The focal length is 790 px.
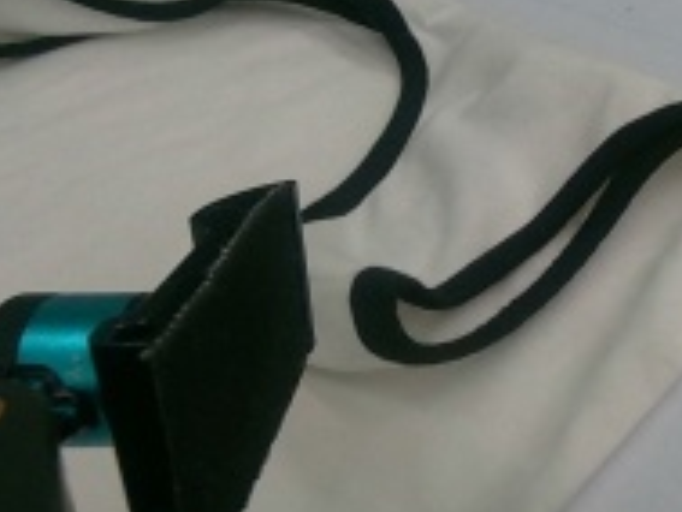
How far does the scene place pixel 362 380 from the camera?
0.179 meters

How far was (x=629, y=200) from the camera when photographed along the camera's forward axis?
194 millimetres

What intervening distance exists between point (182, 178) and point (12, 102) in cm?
8.3

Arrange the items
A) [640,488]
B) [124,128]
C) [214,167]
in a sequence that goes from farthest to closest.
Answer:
[124,128]
[214,167]
[640,488]

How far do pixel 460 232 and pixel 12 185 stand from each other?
135mm

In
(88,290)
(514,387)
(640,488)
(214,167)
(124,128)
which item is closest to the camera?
(640,488)

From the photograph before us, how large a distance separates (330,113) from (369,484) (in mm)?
134

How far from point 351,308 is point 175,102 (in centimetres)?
12.3

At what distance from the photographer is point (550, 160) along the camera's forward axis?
222mm

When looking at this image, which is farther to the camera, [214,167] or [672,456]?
[214,167]

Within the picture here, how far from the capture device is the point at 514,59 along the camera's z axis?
0.872 ft

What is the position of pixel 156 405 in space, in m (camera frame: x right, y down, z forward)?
(-0.015, 0.013, 0.072)

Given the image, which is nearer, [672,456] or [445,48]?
[672,456]

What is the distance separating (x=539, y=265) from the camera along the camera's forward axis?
192 mm

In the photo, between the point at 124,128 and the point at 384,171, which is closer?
the point at 384,171

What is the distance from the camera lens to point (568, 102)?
0.242 metres

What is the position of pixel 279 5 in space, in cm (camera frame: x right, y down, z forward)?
(-2.3, -10.0, 31.9)

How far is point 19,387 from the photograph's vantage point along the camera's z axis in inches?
2.94

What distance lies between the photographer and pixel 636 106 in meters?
0.233

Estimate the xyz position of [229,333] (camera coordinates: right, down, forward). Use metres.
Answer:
(-0.011, 0.008, 0.085)

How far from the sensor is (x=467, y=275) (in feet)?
0.619

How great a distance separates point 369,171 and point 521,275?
0.061 meters

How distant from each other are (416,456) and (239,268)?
0.087 m
